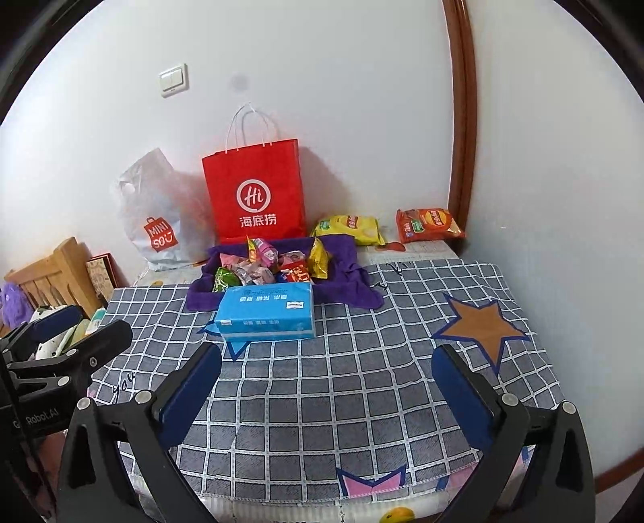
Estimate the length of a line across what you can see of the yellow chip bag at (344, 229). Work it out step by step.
Physical size ≈ 16.5 cm
Opposite edges: (314, 228), (378, 231)
Size in pixels = √((378 − 314)² + (231 − 228)²) = 64 px
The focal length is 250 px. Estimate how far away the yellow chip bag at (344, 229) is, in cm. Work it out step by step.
Depth = focal length × physical size ÷ size in pixels = 250 × 16.5 ÷ 64 = 64.5 cm
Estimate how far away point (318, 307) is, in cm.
44.9
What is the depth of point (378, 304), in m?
0.436
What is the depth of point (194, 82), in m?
0.443
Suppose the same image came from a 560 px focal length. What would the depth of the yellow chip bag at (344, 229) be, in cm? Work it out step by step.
Depth = focal length × physical size ÷ size in pixels = 560 × 16.5 ÷ 64 = 144.4 cm
